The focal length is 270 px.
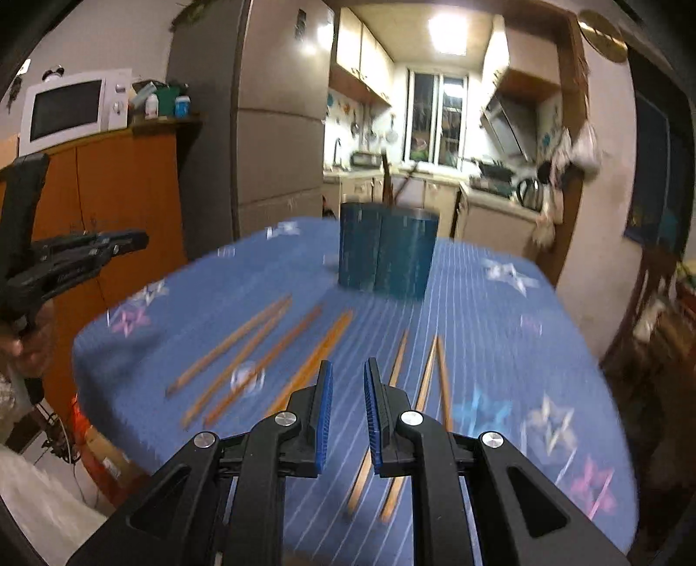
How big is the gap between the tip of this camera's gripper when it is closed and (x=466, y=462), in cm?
7.6

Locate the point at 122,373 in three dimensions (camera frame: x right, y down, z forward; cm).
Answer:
(-27.7, 9.5, 23.3)

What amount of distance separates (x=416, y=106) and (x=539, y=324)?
3.525 m

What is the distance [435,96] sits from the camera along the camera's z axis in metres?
2.608

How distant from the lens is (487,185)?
1.751 m

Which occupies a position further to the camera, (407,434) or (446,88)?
(446,88)

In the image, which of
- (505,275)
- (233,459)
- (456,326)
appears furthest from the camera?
(505,275)

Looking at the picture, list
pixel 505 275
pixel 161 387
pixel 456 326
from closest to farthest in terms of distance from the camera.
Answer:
1. pixel 161 387
2. pixel 456 326
3. pixel 505 275

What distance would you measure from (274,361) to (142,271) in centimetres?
83.7

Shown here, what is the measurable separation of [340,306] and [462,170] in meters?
3.380

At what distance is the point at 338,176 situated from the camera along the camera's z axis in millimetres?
1634

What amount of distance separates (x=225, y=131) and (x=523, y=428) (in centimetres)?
107.6

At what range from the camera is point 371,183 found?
2234mm

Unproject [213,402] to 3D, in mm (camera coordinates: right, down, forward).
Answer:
(-132, 105, 227)

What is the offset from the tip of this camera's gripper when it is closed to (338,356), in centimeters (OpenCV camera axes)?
(-1.1, 3.2, 17.4)

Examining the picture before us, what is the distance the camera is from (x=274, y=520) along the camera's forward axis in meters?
0.042

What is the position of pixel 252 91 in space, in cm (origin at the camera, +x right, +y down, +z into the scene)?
(-32.5, -71.1, 68.3)

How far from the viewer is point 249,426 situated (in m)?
0.211

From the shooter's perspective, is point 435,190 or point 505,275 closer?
point 505,275

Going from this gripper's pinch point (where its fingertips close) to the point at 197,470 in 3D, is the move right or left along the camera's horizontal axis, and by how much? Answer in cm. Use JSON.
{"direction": "left", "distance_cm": 4.1}

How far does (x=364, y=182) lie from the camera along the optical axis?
6.716 ft

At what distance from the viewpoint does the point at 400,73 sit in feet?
8.203

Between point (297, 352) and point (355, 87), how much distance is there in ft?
8.936

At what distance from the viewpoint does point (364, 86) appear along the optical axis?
1957mm

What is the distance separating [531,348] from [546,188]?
134.2cm

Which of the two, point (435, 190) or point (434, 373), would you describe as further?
point (435, 190)

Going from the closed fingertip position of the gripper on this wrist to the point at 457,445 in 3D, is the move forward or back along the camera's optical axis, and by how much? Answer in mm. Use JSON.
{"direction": "back", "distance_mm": 57}
